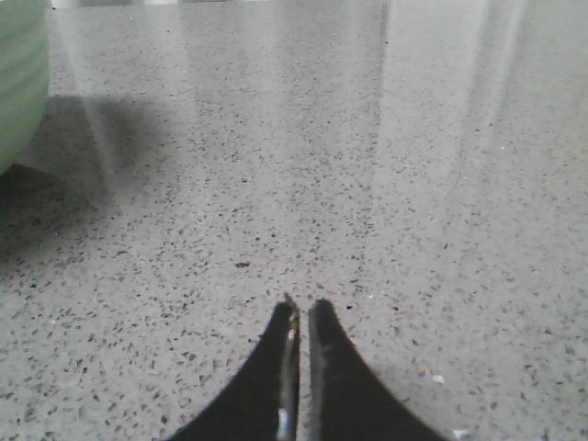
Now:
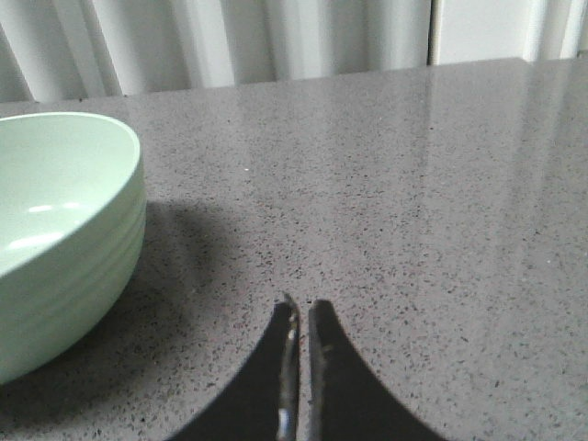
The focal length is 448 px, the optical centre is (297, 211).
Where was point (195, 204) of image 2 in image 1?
[121, 98]
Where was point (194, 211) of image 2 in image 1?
[119, 104]
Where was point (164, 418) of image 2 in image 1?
[61, 283]
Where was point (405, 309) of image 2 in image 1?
[349, 186]
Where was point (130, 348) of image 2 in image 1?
[27, 221]
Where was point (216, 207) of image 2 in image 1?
[146, 101]
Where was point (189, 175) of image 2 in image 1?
[118, 74]
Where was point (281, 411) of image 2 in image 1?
on the gripper
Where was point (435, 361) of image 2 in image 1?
[378, 229]
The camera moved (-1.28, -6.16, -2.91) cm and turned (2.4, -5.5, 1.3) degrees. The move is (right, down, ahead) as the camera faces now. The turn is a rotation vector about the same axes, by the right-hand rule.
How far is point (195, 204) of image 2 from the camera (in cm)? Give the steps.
Same point in image 1: (121, 98)
Lens distortion: small
Corrected for the turn = (121, 98) rotated by (-2.4, 5.5, -1.3) degrees = (168, 124)
Parallax in y = 124 − 204 = -80 px
Pixels from centre = 124 − 211 = -87 px
Depth = (focal length × move down − pixels from centre × move ahead) / parallax = (448 × (-6.16) − (-87) × (-2.91)) / (-80) = (-2759.68 − 253.17) / (-80) = -3012.85 / (-80) = 37.7 cm
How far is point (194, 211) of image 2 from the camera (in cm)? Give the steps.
Same point in image 1: (119, 104)
Lens distortion: small
Corrected for the turn = (119, 104) rotated by (-2.4, 5.5, -1.3) degrees = (166, 130)
Parallax in y = 130 − 211 = -81 px
Pixels from centre = 130 − 211 = -81 px
Depth = (focal length × move down − pixels from centre × move ahead) / parallax = (448 × (-6.16) − (-81) × (-2.91)) / (-81) = (-2759.68 − 235.71) / (-81) = -2995.39 / (-81) = 37.0 cm
